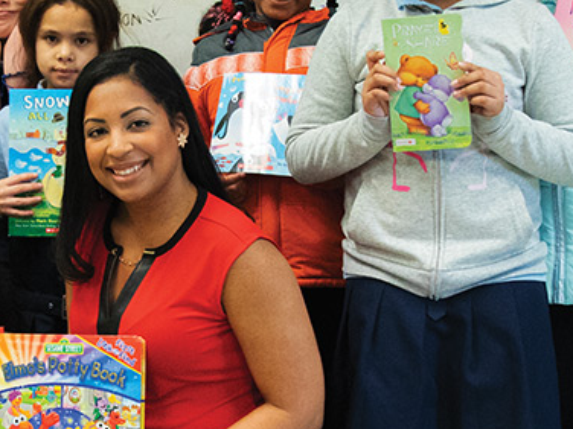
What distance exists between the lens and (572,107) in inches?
80.8

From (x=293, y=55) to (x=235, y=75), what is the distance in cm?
18

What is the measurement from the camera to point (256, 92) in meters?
2.20

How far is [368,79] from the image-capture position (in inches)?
75.3

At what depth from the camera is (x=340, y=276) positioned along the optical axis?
226 cm

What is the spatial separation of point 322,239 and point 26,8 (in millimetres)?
922

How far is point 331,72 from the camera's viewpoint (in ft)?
6.88

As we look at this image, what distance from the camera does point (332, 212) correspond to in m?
2.26

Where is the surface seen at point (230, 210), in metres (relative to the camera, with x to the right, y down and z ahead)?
(-0.10, -0.01, 1.85)

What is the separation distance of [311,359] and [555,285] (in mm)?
699

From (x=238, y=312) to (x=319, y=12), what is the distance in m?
0.95

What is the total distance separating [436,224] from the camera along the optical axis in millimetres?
1983

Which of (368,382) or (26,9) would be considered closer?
(368,382)

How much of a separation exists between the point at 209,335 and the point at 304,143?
0.46m

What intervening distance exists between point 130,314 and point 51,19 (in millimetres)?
972

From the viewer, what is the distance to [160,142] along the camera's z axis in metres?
1.79

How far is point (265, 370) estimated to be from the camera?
5.74 ft

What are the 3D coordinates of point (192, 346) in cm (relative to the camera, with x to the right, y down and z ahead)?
(-16, 22, 176)

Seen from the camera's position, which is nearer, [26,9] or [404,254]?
[404,254]

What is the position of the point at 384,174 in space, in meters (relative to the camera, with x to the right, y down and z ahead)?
(0.18, -0.07, 2.02)
